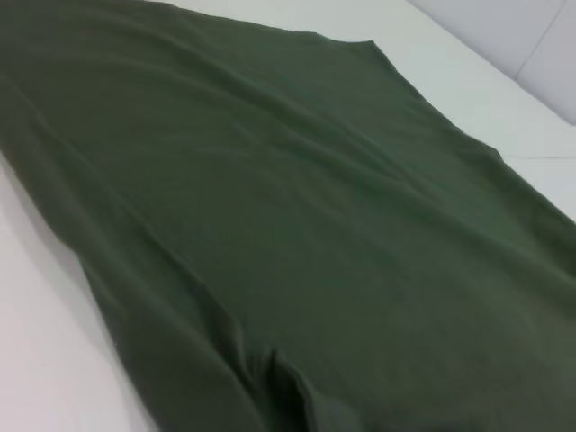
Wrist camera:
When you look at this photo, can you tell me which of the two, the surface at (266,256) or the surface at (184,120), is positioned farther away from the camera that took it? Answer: the surface at (184,120)
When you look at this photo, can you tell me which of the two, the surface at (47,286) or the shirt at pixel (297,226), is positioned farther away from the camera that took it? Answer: the shirt at pixel (297,226)
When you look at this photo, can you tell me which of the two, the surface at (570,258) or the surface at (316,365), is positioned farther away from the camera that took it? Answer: the surface at (570,258)
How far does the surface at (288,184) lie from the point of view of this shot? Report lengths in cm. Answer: approx. 39.2 cm
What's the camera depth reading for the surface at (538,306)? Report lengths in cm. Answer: approx. 38.7 cm
